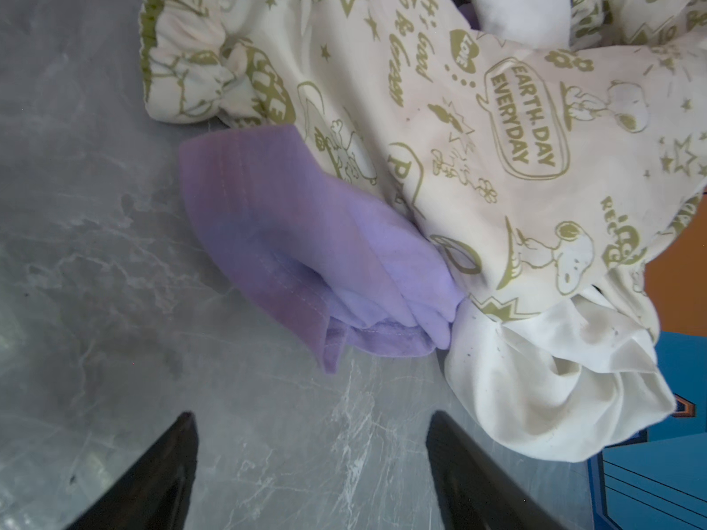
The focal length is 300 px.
cloth pixel:
292,239
viewer distance to the table located at 39,230 (inches):
3
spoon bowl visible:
No
the surface at 640,247 vs the surface at 17,431 closest:
surface at 17,431
